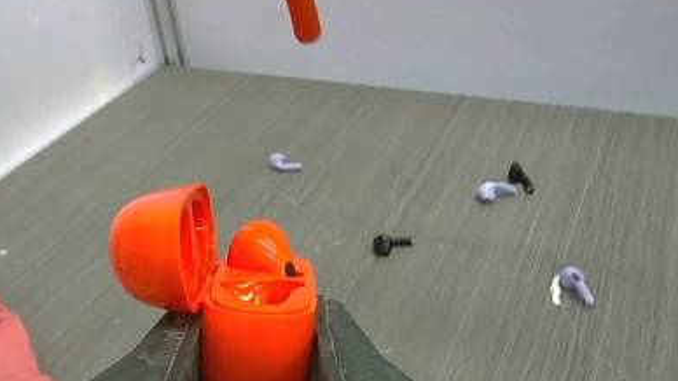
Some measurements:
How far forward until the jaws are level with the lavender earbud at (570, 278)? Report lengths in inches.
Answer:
Around 7.6 inches.
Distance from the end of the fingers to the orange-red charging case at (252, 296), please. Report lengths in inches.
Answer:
Around 1.1 inches.
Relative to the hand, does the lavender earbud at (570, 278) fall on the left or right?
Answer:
Right.
